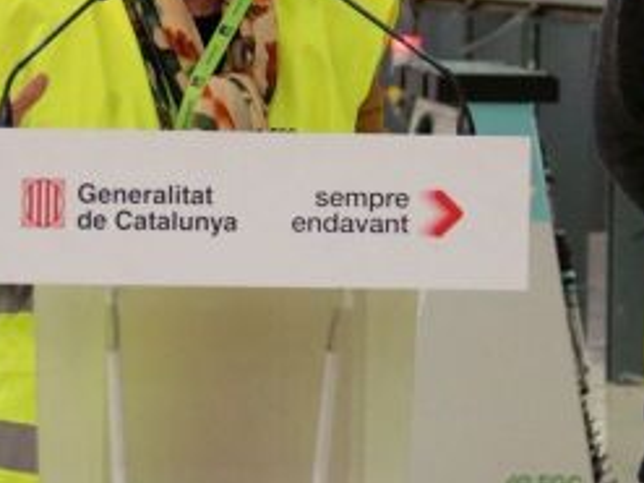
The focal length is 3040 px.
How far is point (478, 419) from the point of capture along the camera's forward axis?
19.3 feet

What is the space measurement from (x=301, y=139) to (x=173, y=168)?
0.11 meters

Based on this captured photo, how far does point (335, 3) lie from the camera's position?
2.86 metres

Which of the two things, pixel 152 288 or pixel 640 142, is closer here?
pixel 152 288

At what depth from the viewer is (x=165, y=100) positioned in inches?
108

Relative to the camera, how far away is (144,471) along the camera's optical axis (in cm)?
264

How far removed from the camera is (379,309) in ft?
8.45

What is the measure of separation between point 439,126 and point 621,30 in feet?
10.2

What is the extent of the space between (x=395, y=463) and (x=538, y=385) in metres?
3.33

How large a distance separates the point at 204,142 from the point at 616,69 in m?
0.76

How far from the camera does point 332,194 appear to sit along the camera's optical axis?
2.44 m

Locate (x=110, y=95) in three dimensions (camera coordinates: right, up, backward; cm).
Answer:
(-19, 13, -275)

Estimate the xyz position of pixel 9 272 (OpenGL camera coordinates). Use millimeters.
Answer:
(-249, -25, -2421)

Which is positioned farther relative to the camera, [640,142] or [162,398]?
[640,142]

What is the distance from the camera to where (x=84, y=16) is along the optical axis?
277cm

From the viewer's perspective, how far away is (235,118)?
273cm

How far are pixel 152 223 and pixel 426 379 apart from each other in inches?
136

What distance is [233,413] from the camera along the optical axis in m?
2.64

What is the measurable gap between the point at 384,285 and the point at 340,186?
0.09 meters

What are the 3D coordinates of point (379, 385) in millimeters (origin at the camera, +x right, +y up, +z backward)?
(48, -121, -2588)
